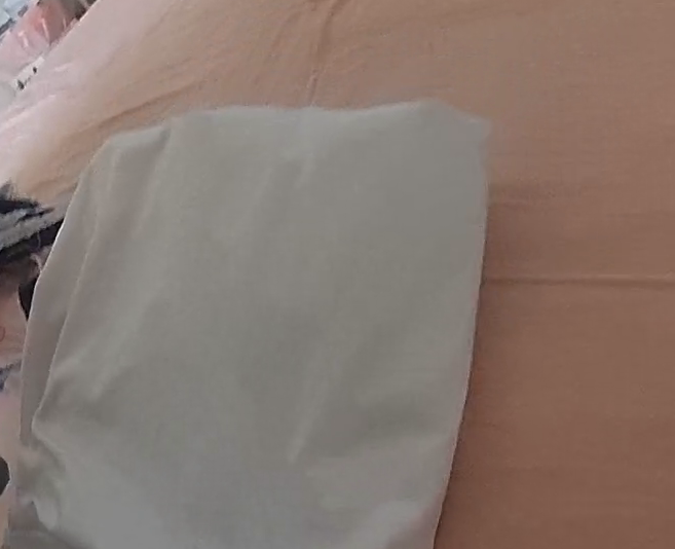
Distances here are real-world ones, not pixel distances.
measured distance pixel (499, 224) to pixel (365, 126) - 6 cm
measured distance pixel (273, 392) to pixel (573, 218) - 11 cm
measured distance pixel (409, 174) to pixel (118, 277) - 11 cm
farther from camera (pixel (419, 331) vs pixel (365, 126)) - pixel (365, 126)
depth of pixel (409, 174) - 20 cm
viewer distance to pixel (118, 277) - 22 cm
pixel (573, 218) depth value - 20 cm
